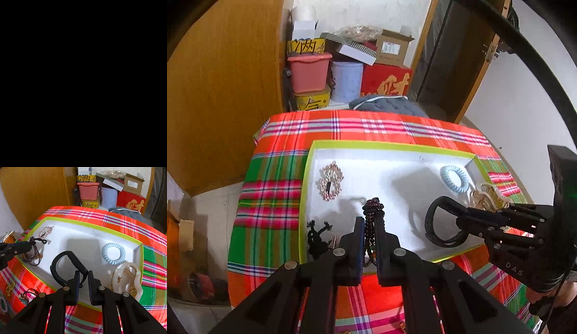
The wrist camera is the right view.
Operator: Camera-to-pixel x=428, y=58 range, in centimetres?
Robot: about 123.6 cm
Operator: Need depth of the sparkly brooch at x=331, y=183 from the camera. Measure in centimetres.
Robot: about 18.4 cm
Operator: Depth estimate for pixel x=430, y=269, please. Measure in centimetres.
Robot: about 6.5 cm
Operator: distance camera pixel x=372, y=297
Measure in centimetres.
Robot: about 11.9 cm
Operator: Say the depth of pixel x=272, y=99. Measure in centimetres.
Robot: about 44.0 cm
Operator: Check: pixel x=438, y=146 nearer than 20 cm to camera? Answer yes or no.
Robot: no
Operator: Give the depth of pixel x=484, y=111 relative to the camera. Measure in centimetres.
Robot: about 136.4 cm
